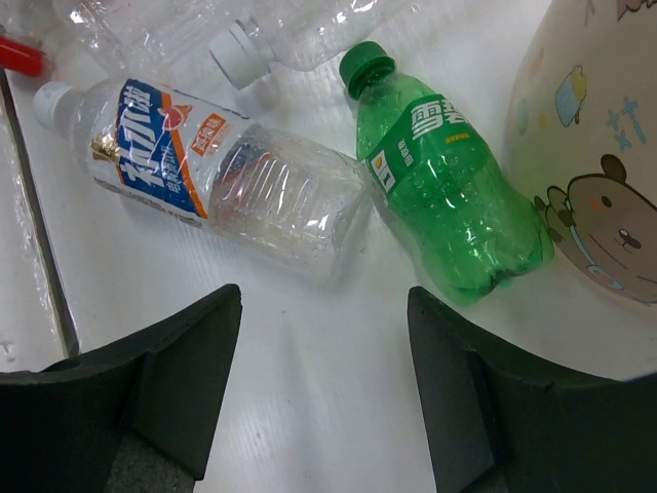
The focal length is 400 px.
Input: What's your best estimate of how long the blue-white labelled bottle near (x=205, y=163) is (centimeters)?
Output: 20.1 centimeters.
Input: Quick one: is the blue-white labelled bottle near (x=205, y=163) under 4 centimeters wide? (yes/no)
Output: No.
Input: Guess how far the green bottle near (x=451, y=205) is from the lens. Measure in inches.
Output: 7.5 inches.
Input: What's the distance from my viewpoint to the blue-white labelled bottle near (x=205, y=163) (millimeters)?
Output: 195 millimeters.
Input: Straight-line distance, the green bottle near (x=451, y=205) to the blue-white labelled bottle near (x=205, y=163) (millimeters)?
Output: 120 millimeters.
